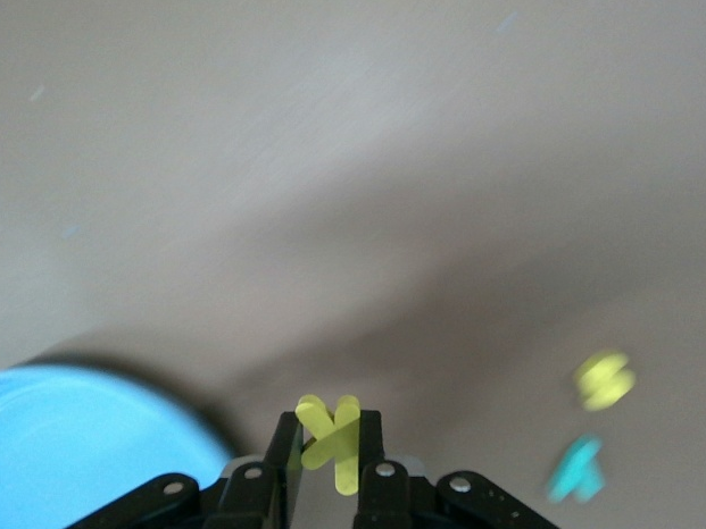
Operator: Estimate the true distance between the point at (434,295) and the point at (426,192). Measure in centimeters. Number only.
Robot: 5.2
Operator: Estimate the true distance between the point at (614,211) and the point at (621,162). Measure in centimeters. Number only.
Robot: 2.3
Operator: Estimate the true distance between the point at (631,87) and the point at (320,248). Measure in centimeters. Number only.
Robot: 16.1
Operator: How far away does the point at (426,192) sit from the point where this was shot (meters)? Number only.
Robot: 0.211
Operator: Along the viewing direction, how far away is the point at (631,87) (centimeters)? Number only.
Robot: 19.8
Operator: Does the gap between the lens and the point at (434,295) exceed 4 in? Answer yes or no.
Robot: Yes.
